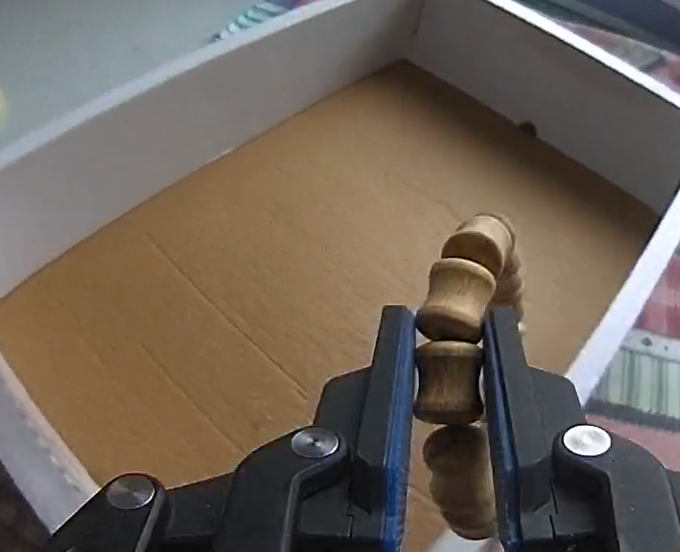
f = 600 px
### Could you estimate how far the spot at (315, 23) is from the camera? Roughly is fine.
about 0.43 meters

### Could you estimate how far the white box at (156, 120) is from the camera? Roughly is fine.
about 0.38 meters

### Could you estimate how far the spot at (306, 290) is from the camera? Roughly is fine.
about 0.39 meters

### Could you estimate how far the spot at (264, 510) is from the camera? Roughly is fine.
about 0.07 meters

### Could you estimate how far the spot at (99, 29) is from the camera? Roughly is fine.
about 0.57 meters

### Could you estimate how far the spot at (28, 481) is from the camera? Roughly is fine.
about 0.21 meters

